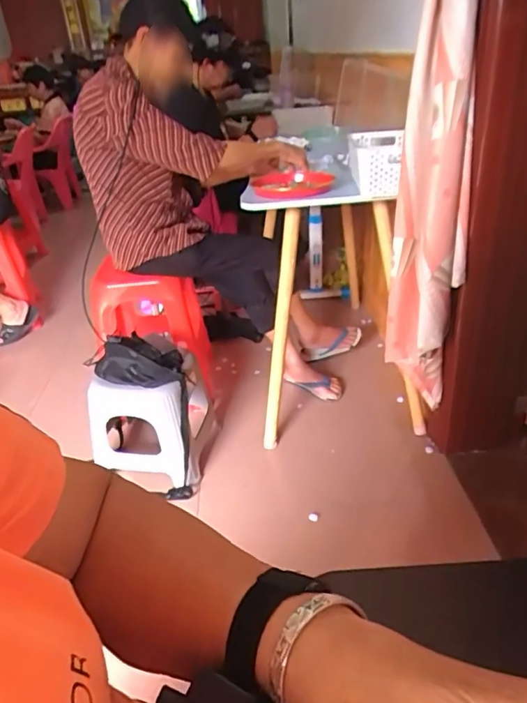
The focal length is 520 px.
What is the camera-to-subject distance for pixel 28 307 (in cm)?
232.4

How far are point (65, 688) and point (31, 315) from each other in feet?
7.862

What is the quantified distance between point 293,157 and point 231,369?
0.900 m

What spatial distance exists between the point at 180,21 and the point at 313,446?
118.3 centimetres

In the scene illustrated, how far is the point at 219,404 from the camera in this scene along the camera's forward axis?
1.704 metres

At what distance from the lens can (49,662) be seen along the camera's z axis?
195 millimetres

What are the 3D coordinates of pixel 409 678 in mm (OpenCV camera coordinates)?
(50, 113, 179)

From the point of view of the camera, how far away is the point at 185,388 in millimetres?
1384

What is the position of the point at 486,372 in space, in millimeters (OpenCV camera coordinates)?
(647, 62, 1508)

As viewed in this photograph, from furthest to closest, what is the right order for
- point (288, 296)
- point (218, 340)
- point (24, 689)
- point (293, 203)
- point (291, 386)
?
1. point (218, 340)
2. point (291, 386)
3. point (288, 296)
4. point (293, 203)
5. point (24, 689)

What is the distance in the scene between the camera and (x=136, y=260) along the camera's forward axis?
1525mm

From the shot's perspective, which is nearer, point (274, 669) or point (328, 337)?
point (274, 669)

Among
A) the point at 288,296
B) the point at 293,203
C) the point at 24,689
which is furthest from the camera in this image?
the point at 288,296

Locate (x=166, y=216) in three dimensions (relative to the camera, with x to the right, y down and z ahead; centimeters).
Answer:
(-28.1, -39.2, 151.4)

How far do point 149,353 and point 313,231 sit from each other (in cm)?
127.2

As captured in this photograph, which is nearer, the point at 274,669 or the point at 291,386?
the point at 274,669

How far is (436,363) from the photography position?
136.2 cm

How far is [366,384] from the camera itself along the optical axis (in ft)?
6.035

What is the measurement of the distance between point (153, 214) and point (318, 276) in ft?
3.758

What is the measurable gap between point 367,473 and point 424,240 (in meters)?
0.683

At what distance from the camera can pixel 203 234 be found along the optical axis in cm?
156.0

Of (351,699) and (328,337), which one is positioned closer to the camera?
(351,699)

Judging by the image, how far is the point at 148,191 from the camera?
1.492 meters
